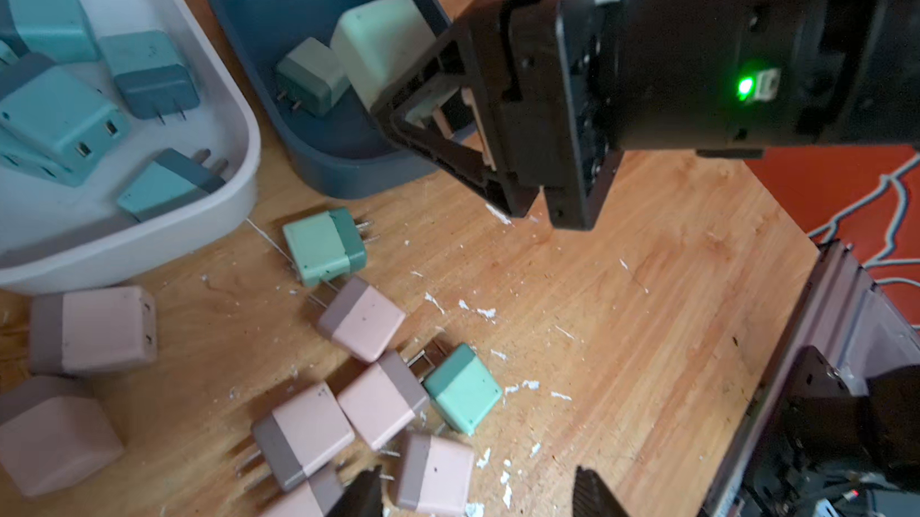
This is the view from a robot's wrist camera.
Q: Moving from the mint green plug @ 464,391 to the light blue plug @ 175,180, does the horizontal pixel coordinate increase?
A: No
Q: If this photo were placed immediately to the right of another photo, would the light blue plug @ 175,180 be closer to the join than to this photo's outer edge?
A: Yes
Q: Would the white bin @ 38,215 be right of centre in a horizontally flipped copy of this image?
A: Yes
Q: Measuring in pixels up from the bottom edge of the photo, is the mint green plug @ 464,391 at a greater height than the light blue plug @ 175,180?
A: No
